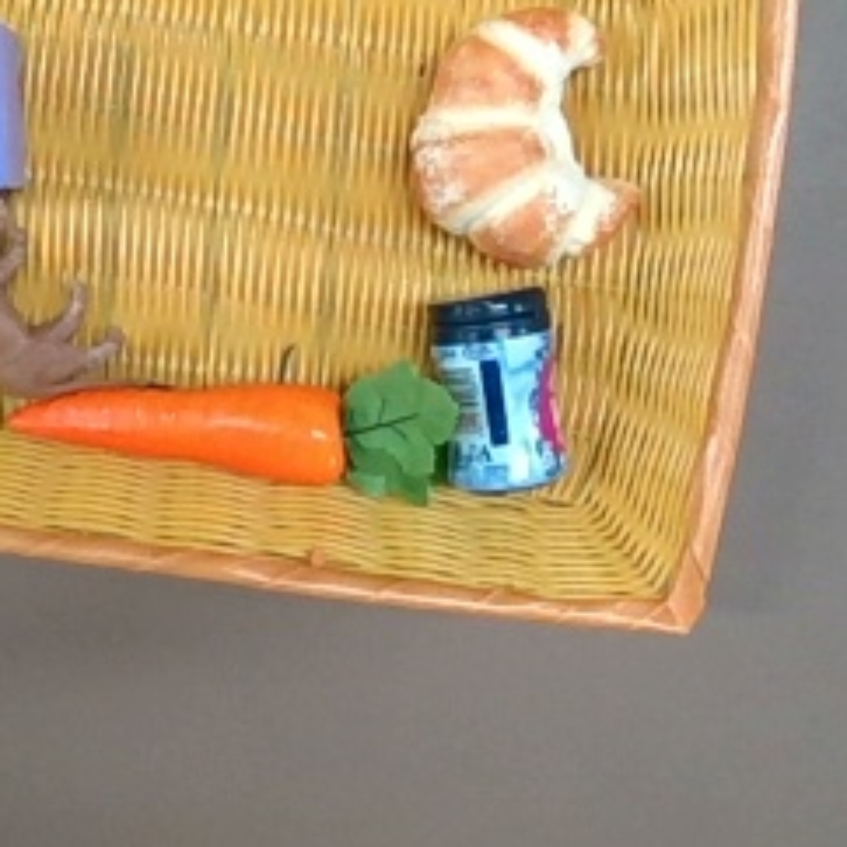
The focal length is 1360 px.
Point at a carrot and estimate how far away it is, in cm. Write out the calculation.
Position in the image: (274, 432)
Edges: (24, 407), (344, 439)
Apparent span = √((344 - 24)² + (439 - 407)²) = 322 px
True span ≈ 13.3 cm
Distance = focal length × true span / apparent span = 1360 × 13.3 / 322 = 56.2 cm
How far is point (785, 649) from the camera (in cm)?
58.8
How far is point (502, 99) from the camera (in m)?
0.52
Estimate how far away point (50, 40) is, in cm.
55.0
